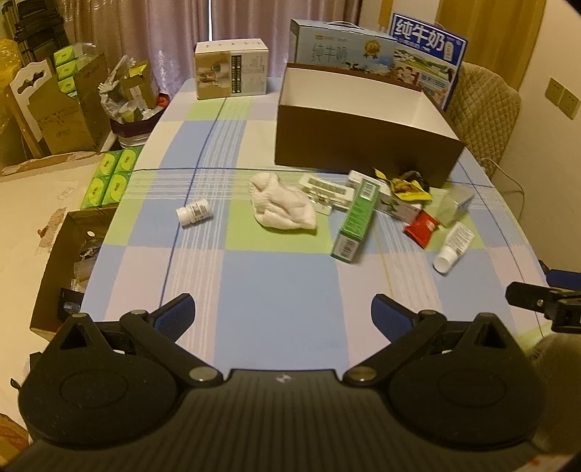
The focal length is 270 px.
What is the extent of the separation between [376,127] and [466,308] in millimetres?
310

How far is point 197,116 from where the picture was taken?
56.8cm

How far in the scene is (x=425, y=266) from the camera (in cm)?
36.2

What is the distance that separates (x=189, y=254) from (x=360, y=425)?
0.335 m

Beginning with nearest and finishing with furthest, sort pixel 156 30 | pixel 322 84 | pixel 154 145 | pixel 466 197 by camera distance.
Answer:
1. pixel 466 197
2. pixel 154 145
3. pixel 322 84
4. pixel 156 30

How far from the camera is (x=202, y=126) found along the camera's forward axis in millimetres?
543

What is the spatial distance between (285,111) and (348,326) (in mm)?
318

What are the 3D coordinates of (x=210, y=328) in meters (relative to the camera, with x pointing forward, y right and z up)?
(0.287, -0.084, -0.109)

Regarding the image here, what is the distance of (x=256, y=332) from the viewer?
29.0cm

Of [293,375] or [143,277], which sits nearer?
[293,375]

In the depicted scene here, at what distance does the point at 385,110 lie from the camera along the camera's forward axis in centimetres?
60.0

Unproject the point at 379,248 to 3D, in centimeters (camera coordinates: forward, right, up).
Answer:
(37.7, 13.7, -2.4)

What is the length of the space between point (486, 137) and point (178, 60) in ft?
5.390

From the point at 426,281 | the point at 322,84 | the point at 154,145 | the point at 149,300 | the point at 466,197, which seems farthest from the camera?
the point at 322,84

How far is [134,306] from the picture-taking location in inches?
11.44

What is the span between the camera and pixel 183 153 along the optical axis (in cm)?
48.2

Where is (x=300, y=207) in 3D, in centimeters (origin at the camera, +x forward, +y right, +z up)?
(36.7, 2.1, 3.4)

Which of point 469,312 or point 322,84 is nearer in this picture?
point 469,312

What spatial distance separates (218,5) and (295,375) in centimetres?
161.9

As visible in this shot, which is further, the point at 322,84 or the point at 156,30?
the point at 156,30

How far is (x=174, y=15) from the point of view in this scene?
105.6cm

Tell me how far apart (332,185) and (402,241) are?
5.50 inches

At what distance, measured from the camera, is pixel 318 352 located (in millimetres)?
281
